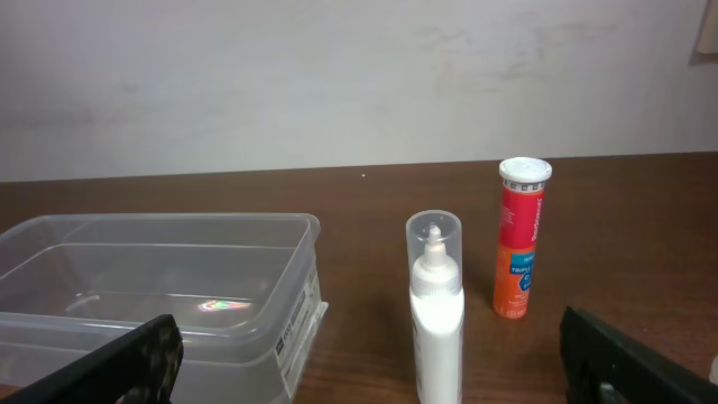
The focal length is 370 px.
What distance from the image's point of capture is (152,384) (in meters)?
0.078

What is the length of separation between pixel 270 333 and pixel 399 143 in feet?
1.505

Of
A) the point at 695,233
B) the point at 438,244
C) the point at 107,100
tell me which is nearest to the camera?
the point at 438,244

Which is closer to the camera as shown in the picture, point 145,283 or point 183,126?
point 145,283

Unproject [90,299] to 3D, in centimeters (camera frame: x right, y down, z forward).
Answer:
(-29.8, 11.0, 40.4)

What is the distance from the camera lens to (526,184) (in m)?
0.248

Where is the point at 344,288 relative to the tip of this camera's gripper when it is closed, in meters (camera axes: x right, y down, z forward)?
(-0.011, 0.055, 0.275)

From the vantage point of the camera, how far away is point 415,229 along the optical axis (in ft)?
0.674

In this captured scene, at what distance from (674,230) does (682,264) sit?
0.205 ft

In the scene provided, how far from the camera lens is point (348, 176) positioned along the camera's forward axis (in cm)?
62.0

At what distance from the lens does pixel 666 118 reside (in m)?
0.541

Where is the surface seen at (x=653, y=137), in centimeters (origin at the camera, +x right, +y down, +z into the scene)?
(45.9, -9.7, 55.6)

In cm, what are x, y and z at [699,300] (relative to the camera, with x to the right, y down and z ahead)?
(29.0, 8.4, 30.4)

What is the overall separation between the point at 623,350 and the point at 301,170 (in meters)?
0.627

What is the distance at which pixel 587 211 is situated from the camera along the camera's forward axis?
1.442 ft

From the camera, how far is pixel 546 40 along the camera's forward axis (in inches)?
20.35

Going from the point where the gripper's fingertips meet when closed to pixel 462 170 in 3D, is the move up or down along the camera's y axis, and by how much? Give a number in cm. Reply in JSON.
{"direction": "up", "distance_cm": 8.4}

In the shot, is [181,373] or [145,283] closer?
[181,373]

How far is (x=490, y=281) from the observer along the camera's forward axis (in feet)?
1.159

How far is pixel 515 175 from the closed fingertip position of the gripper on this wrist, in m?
0.198

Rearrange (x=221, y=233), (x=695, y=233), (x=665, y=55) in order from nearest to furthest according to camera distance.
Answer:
(x=221, y=233)
(x=695, y=233)
(x=665, y=55)

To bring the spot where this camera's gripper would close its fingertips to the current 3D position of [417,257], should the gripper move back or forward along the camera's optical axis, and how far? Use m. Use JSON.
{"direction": "forward", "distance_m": 0.110}

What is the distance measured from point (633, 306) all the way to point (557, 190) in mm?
217

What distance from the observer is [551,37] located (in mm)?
514

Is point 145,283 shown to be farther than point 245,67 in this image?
No

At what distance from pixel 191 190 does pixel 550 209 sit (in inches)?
22.34

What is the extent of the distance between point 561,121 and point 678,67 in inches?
6.21
